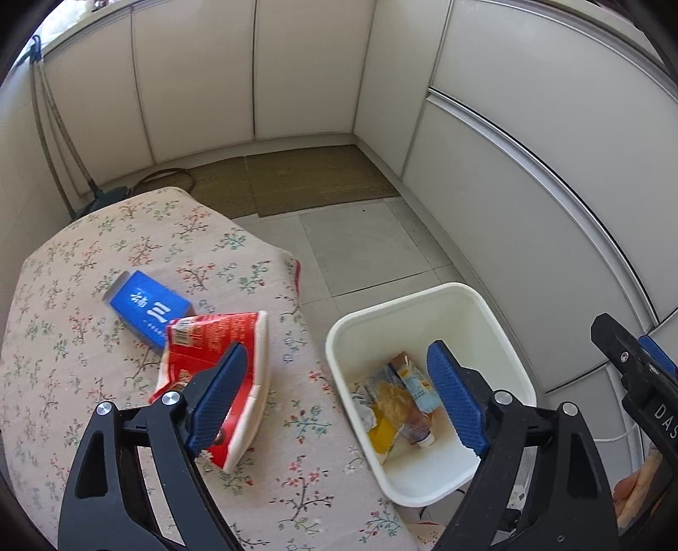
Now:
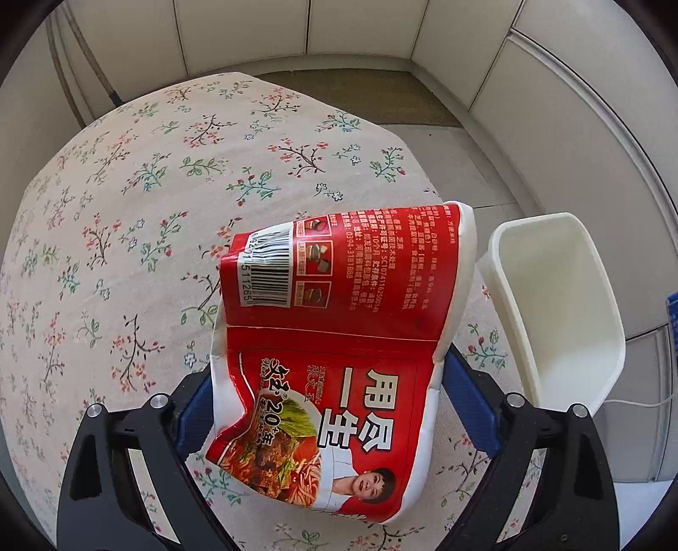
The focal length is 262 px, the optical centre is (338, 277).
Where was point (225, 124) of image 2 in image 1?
[154, 247]
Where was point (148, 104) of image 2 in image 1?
[108, 218]
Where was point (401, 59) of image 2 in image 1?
[346, 134]
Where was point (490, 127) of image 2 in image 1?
[419, 194]
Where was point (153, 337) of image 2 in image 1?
[110, 392]
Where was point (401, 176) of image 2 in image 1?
[260, 288]
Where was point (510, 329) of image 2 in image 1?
[340, 404]
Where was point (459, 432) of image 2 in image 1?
[284, 475]
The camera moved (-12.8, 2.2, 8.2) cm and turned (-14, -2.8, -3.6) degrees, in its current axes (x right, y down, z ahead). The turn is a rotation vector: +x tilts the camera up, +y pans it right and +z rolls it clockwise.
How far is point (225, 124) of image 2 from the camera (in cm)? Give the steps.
In image 1: (154, 247)
Lens distortion: too large to triangulate
Depth by eye ≈ 21.5 cm
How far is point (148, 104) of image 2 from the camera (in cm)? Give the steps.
In image 1: (108, 218)
Lens distortion: too large to triangulate
Depth by eye ≈ 21.1 cm
